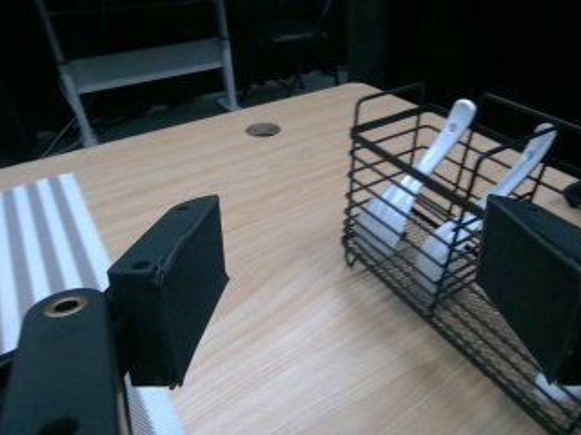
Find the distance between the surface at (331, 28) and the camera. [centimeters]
roughly 212.4 cm
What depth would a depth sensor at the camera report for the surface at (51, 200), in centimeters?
roughly 44.2 cm
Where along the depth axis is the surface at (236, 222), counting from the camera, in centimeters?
roughly 39.7 cm
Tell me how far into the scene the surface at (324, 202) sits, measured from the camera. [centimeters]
roughly 41.9 cm
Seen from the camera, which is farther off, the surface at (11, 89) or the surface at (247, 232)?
the surface at (11, 89)
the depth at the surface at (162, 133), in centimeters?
roughly 56.8 cm
